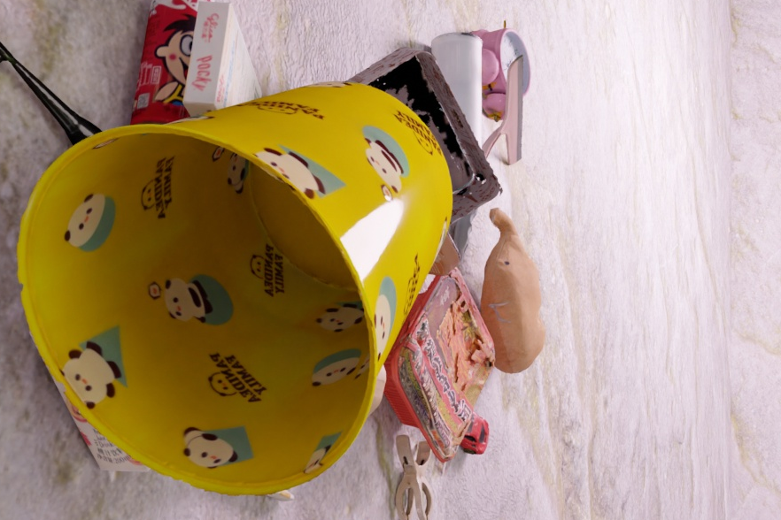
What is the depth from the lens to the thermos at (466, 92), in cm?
103.7
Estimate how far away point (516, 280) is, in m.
1.065
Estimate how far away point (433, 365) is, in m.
0.894
